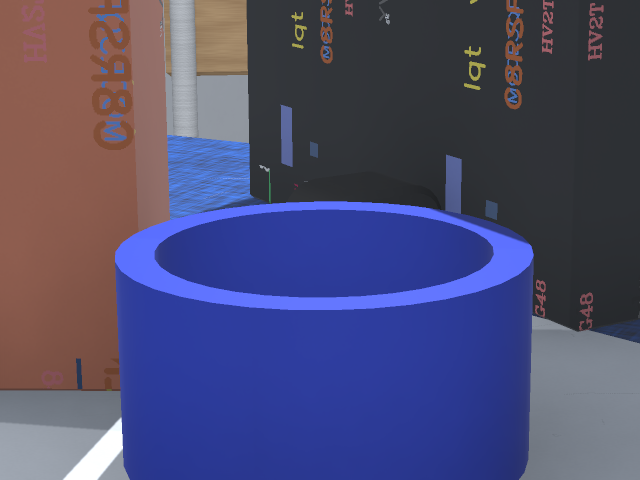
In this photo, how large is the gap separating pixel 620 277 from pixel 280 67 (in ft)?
0.591

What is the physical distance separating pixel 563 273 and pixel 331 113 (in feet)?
0.439

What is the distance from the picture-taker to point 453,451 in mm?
333

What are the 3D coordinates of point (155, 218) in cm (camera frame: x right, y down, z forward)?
(-4.4, -0.6, 43.2)

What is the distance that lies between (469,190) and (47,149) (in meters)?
0.149

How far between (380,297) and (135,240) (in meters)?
0.072

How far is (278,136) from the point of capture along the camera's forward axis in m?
0.599

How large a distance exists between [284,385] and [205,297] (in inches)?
0.95

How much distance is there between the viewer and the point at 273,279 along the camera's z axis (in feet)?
1.314

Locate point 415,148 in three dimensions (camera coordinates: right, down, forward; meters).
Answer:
(0.031, -0.029, 0.518)

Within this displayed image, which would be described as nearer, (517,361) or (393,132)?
(517,361)

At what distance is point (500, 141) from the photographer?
47.6 cm

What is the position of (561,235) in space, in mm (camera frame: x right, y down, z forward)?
(68, -1, 457)

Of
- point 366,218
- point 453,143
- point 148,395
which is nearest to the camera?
point 148,395

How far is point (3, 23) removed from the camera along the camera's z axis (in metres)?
0.390

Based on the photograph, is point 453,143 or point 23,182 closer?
point 23,182

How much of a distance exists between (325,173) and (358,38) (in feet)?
0.182

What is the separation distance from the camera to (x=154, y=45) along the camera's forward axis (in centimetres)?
42.9

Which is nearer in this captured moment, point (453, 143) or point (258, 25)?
point (453, 143)

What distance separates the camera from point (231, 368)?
324 millimetres

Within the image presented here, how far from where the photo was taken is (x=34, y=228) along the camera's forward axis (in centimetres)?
40.2

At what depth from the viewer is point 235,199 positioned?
2.046 feet

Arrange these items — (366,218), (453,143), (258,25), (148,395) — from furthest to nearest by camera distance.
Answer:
(258,25), (453,143), (366,218), (148,395)
